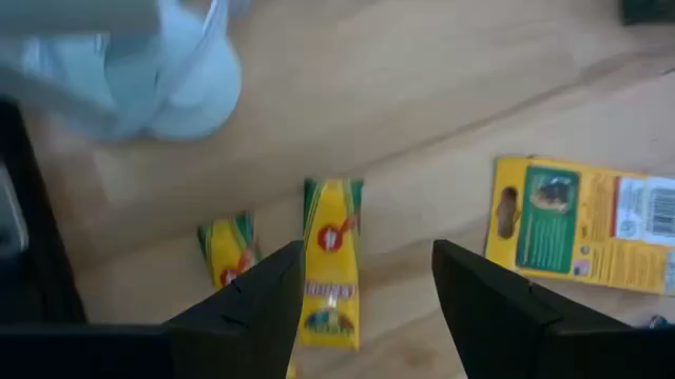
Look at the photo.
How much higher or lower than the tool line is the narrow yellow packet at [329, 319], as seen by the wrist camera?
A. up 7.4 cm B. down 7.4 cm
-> B.
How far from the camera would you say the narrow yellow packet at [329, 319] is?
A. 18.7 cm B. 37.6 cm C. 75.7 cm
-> A.
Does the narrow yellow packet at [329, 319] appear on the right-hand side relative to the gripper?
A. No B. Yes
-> A.
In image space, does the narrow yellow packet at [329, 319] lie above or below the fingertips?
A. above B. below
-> B.
